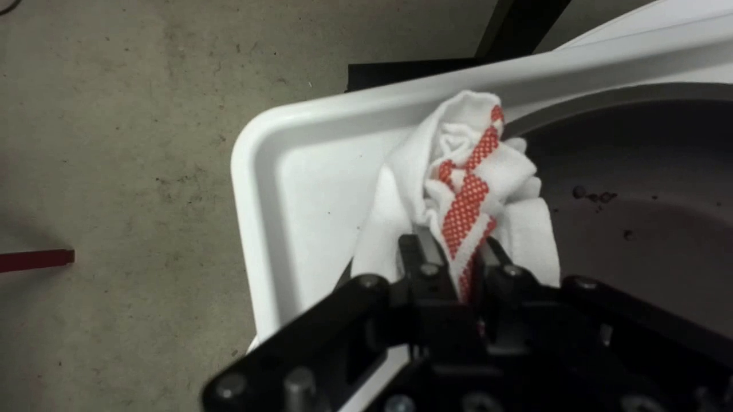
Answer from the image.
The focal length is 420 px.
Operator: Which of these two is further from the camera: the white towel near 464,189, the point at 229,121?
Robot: The point at 229,121
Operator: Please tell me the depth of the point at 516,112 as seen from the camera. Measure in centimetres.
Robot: 23 centimetres
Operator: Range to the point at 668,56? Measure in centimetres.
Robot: 22 centimetres
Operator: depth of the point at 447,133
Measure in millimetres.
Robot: 168 millimetres
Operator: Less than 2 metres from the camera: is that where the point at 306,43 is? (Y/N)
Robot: Y
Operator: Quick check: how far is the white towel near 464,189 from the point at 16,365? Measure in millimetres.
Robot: 1376 millimetres
